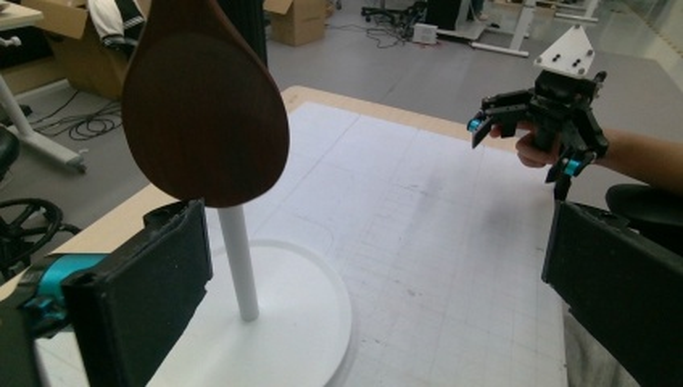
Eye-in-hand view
In terms of distance to the camera, which is greater: pixel (24, 55) or pixel (293, 150)?
Pixel (24, 55)
how far away is pixel (24, 55) from pixel (600, 31)
Roughly is fine.
16 ft
camera to pixel (500, 55) distance pls
Roughly is fine.
10 ft
Which is nearest the camera out of pixel (91, 84) and pixel (600, 31)?
Pixel (91, 84)
Which is farther out, pixel (47, 79) or pixel (306, 144)?
Pixel (47, 79)
What's the 3D distance pixel (91, 84) to pixel (500, 55)? Roughly is fine.
10 ft
